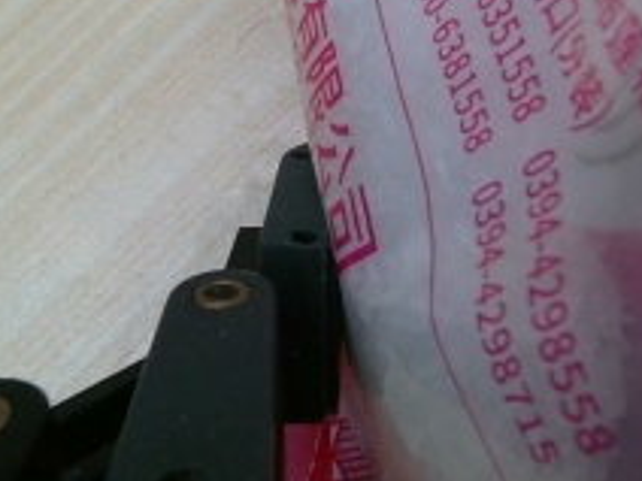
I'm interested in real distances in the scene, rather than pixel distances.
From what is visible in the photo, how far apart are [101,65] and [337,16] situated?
0.257ft

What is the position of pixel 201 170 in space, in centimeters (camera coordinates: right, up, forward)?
(-2.3, 1.4, 12.9)

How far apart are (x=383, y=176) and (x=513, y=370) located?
0.026m

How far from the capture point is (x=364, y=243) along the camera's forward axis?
77 mm

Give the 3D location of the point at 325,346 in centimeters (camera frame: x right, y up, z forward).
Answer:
(0.1, -1.3, 8.0)

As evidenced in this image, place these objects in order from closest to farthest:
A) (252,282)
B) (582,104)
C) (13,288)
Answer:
(582,104) → (252,282) → (13,288)

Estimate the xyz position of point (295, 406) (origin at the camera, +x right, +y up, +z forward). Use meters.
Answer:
(-0.003, -0.020, 0.081)

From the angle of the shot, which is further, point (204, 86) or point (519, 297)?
point (204, 86)

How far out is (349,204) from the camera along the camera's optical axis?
0.258ft

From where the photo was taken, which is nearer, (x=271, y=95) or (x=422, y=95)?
(x=422, y=95)

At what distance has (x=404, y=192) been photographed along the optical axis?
0.073 metres

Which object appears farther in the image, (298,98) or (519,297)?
(298,98)

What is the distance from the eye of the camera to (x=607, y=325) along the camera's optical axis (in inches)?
2.13

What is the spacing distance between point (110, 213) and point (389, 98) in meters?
0.073

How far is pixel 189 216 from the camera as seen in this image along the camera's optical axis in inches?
4.98

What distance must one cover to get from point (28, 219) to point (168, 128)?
1.24 inches

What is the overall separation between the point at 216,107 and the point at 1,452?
8.7 centimetres

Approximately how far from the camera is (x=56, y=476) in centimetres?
6.5

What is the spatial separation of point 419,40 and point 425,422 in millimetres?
42

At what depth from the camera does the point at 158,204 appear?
128mm

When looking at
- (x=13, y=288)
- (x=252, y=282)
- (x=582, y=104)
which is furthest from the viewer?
(x=13, y=288)

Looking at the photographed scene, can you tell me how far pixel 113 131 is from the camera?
0.443 ft

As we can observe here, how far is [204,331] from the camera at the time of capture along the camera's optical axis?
69 millimetres
